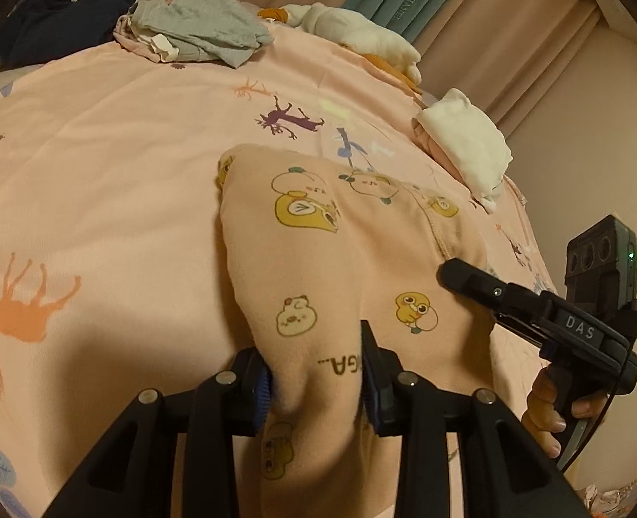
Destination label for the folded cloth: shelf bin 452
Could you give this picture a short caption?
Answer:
Grippers handling cartoon-print cloth on a bed
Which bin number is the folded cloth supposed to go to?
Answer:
Bin 452
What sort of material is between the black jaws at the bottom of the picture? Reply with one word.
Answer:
Fabric
Depth of the point at [477, 300] from the viewer? A rough figure will do.
Answer:
roughly 134 millimetres
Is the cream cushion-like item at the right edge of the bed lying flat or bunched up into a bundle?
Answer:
It is bunched up into a soft, rounded bundle.
Give me the depth of the bed located at [123, 161]. A rough figure will do.
Answer:
roughly 135 millimetres
Quick one: the point at [494, 102] nearer the lens than the point at [336, 465]? Yes or no?
Answer:
no
